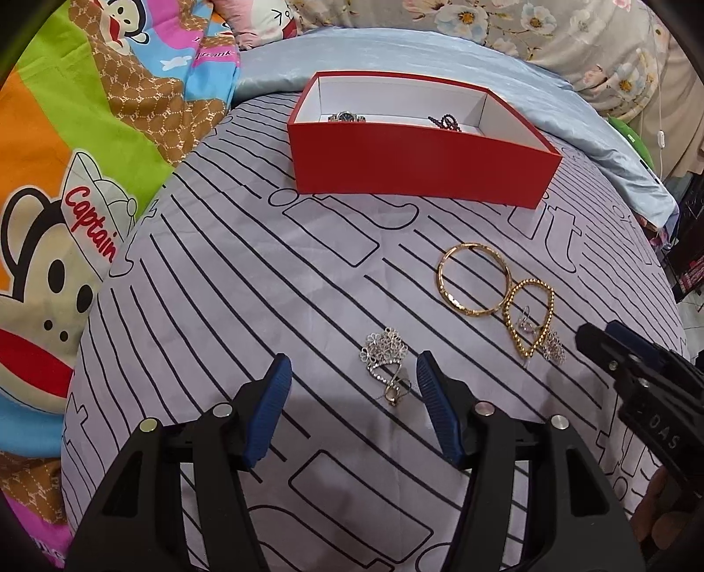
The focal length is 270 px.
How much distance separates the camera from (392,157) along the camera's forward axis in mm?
182

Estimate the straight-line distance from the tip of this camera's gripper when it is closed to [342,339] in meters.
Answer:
0.022

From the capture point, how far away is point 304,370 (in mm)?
141

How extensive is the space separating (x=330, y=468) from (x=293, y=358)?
0.209 feet

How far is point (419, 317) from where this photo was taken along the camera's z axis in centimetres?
15.9

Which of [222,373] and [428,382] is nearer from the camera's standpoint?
[428,382]

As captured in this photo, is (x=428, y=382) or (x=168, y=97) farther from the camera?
(x=168, y=97)

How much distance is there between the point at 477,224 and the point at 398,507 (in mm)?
204

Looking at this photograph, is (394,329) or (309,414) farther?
(394,329)

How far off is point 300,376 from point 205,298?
0.274ft

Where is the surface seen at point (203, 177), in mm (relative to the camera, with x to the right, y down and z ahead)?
(-152, -110, 231)

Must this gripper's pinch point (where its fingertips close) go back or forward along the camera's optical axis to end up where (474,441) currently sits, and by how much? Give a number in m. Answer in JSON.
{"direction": "back", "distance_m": 0.067}

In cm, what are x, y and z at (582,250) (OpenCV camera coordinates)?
(22.5, -3.4, 19.1)

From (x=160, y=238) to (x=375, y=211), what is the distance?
18.2cm

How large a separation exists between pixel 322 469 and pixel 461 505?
77 millimetres

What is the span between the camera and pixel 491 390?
134mm

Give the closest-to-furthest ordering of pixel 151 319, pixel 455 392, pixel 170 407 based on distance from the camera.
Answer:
pixel 455 392, pixel 170 407, pixel 151 319

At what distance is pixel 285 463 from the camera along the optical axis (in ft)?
0.373

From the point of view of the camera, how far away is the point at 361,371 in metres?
0.142

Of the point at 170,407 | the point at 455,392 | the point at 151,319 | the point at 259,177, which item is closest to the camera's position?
the point at 455,392

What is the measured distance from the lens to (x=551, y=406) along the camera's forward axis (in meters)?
0.125

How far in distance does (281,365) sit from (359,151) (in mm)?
152

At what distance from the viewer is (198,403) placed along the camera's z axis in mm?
126

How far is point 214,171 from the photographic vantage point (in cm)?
23.4

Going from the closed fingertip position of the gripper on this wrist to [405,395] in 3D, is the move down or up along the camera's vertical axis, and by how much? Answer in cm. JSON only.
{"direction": "down", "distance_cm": 2.4}

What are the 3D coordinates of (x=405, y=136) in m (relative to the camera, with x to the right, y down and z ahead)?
(0.037, -0.104, 0.165)

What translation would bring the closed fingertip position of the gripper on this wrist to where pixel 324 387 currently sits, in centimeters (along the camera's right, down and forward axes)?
(-1.4, 2.0, 0.6)
